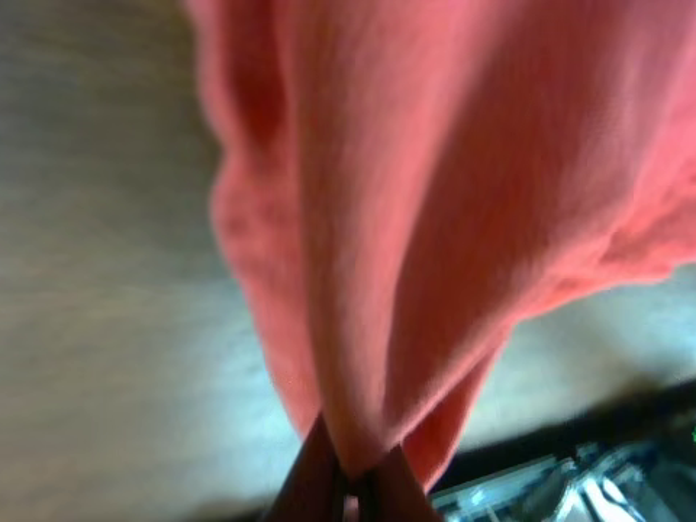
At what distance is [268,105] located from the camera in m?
0.094

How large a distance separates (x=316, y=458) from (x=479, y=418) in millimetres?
214

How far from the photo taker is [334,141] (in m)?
0.100

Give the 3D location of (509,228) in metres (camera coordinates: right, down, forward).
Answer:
(0.049, -0.010, 0.142)

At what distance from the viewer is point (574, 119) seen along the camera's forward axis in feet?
0.416

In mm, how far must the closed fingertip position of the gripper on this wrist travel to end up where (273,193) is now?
54

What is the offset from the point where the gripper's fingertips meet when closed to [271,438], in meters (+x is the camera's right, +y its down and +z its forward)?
(-0.031, 0.036, 0.090)

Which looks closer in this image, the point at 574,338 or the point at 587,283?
the point at 587,283

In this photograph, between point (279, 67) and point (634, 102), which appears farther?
point (634, 102)

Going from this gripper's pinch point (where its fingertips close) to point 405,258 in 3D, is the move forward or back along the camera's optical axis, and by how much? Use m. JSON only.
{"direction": "forward", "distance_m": 0.033}

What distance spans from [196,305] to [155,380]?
0.102 feet

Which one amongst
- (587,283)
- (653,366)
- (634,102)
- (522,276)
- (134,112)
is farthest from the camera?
(653,366)

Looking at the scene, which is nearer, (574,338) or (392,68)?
(392,68)

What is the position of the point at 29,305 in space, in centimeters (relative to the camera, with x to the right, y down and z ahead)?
(-7.0, 1.0, 10.5)

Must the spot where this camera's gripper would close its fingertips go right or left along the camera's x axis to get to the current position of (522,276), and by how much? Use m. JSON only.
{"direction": "right", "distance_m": 0.055}

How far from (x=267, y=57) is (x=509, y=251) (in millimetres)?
93

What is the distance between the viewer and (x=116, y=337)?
12.0 centimetres

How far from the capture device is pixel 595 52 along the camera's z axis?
116 millimetres

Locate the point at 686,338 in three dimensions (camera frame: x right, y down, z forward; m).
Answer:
(0.229, 0.053, 0.311)

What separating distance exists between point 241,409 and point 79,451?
5.0 cm

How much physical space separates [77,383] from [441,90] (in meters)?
0.119

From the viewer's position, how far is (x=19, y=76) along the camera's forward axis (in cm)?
7.6

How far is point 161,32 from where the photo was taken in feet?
0.260

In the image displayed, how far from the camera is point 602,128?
131 mm

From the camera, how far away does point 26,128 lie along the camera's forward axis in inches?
3.20

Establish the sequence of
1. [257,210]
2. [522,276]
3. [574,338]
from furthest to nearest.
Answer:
[574,338] > [522,276] > [257,210]

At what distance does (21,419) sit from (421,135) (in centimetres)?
12.8
